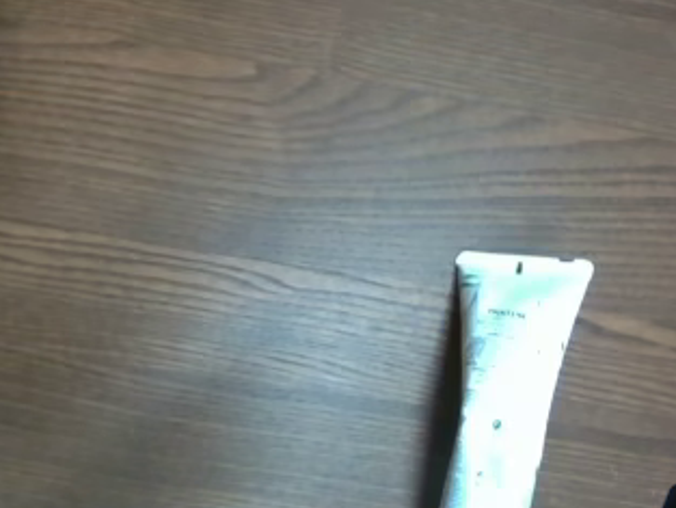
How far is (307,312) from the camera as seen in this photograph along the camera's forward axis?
0.420 m

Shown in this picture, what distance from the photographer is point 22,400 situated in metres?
0.384

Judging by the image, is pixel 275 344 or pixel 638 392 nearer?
pixel 275 344

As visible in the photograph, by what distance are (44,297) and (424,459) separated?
9.59 inches

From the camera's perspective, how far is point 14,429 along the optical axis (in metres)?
0.381

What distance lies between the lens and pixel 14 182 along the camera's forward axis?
40.1 cm

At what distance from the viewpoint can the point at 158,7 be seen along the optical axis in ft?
1.422

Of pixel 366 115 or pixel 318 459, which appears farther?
pixel 366 115

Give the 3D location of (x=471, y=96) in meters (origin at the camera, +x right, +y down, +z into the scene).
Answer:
(0.084, -0.101, 0.462)

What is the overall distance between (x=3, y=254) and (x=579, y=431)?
0.363m

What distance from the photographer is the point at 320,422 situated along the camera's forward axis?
0.412 m

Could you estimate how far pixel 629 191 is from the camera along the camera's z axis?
1.544ft

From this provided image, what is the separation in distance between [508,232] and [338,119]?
0.128 meters

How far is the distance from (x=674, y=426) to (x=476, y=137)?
219 mm

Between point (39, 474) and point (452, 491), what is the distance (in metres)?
0.230

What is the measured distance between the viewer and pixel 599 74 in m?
0.480

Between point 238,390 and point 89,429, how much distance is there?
8.8 cm

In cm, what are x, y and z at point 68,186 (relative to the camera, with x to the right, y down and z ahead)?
(-16.1, -4.0, 40.7)

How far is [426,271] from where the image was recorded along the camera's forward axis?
1.436 feet

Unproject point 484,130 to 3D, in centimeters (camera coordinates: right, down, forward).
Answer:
(9.2, -7.8, 45.9)

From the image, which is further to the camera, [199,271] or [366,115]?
[366,115]
